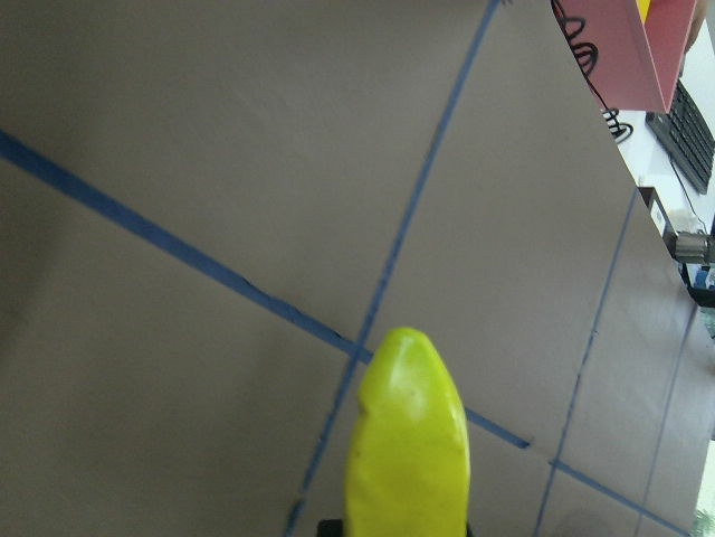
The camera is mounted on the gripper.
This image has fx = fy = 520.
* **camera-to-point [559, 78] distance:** 554 millimeters
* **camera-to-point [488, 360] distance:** 518 millimeters
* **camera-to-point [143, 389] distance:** 283 millimeters
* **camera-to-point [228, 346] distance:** 316 millimeters
